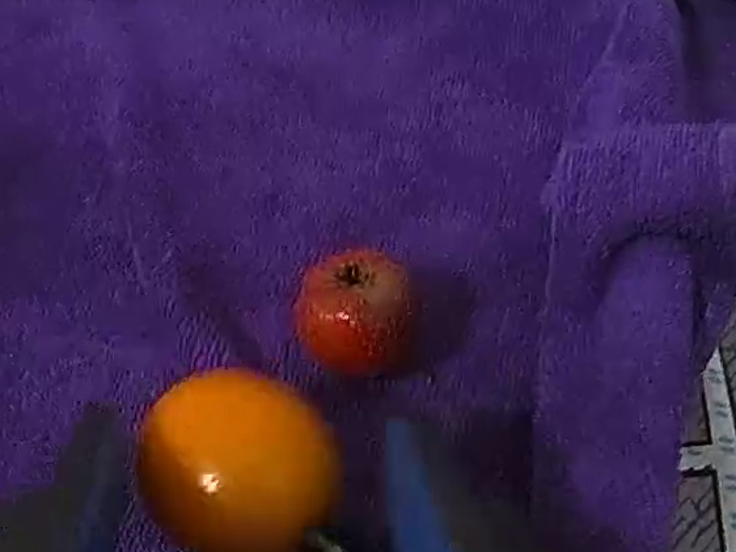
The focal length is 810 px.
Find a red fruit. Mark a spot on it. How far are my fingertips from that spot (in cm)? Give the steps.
Where the fingertips would meet: at (261, 449), depth ≈ 12.9 cm
Red fruit: at (352, 316), depth ≈ 13.9 cm
Ahead = object depth - fingertip depth = 13.9 - 12.9 = 1.0 cm
Right of the fingertips ≈ 1.6 cm
Down from the fingertips ≈ -2.1 cm
Straight-line distance = √(ahead² + right² + down²) = √(1.0² + 1.6² + (-2.1)²) = 2.8 cm
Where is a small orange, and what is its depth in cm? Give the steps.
Position in the image: (236, 458)
Edge pixels: (158, 402), (312, 530)
Span in the image = √((312 - 158)² + (530 - 402)²) = 200 px
True span ≈ 3.0 cm
Depth = focal length · true span / span in the image = 810 · 3.0 / 200 = 12.2 cm
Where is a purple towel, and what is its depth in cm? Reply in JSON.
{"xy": [60, 144], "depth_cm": 20.1}
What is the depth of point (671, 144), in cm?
12.5
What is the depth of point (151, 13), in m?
0.231
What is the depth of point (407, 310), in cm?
14.1
